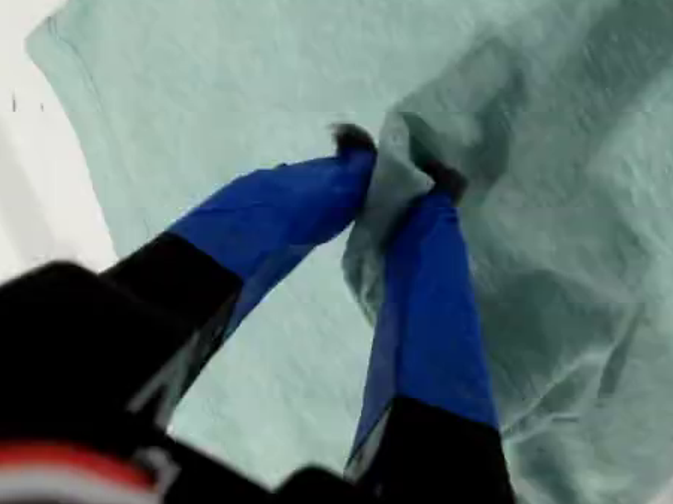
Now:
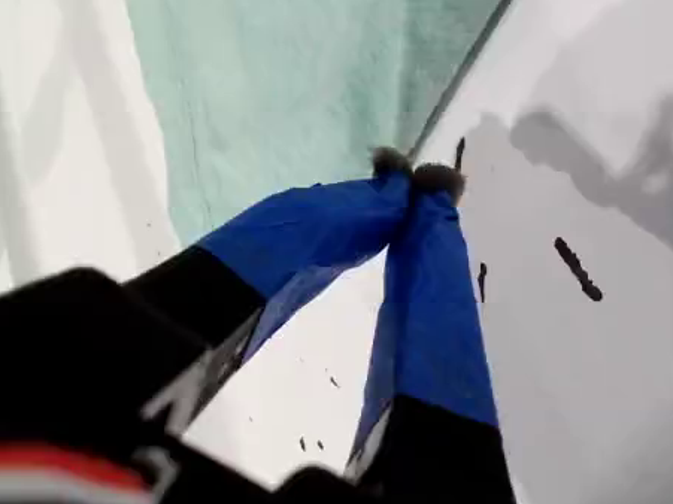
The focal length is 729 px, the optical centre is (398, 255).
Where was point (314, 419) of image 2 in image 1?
out of view
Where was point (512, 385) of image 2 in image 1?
out of view
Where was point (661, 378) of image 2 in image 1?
out of view
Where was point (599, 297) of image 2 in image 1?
out of view
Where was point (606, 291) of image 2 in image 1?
out of view
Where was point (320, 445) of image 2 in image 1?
out of view
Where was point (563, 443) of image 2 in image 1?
out of view
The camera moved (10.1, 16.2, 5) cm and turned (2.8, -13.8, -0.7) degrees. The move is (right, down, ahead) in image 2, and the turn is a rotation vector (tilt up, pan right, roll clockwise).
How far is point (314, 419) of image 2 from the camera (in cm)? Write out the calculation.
Match in image 1: out of view, so can't triangulate
Estimated depth ≈ 29.1 cm
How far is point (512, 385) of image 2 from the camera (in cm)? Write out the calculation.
Match in image 1: out of view, so can't triangulate
Estimated depth ≈ 22.1 cm
